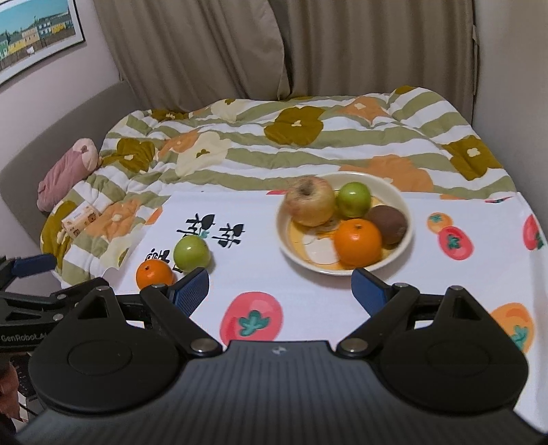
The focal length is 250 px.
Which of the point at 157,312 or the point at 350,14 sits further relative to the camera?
the point at 350,14

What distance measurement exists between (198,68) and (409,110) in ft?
3.824

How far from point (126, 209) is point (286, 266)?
0.799 metres

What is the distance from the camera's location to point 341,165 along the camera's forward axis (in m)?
0.792

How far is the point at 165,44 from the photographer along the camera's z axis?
47.93 inches

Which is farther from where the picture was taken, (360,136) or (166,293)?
(360,136)

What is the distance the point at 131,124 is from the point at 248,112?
26.68 inches

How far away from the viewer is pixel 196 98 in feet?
4.887

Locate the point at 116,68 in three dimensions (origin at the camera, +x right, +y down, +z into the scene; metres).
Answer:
(-1.141, -1.004, 1.329)

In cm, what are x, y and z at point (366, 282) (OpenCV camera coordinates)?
(4.3, 3.5, 11.4)

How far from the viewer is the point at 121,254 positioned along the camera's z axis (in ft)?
2.282

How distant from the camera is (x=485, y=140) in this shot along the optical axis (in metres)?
0.964

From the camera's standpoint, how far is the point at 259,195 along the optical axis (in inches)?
18.72

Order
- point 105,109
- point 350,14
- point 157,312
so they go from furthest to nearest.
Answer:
point 105,109 > point 350,14 > point 157,312

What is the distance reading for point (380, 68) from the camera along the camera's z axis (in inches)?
44.13

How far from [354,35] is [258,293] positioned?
4.219ft

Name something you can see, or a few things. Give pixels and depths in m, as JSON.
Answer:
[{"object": "cloth", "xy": [240, 274], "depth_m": 0.348}, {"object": "yellow-red apple", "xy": [310, 205], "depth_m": 0.339}, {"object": "cream bowl", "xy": [288, 246], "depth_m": 0.340}, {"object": "brown kiwi", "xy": [389, 219], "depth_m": 0.311}, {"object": "loose green apple", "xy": [191, 253], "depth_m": 0.338}]

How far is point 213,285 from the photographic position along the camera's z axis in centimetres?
34.2
